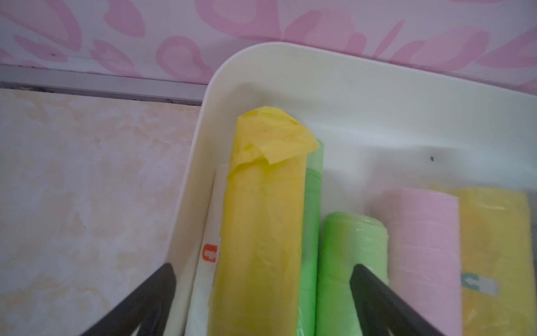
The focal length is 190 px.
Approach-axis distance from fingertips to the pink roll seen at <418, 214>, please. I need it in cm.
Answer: The pink roll seen at <418, 214> is 5.1 cm ahead.
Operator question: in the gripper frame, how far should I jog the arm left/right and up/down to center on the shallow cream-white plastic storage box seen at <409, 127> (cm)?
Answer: To center the shallow cream-white plastic storage box seen at <409, 127> on the tool axis, the gripper moves 13.9 cm right and 4.0 cm up.
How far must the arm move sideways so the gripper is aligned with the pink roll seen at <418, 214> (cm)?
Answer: It's 12.0 cm right.
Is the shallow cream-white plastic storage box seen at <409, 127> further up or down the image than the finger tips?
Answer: The shallow cream-white plastic storage box seen at <409, 127> is further up in the image.
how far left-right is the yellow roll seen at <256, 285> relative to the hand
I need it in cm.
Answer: Close to 0.3 cm left.
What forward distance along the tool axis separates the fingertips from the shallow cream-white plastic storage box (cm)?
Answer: The shallow cream-white plastic storage box is 11.2 cm ahead.
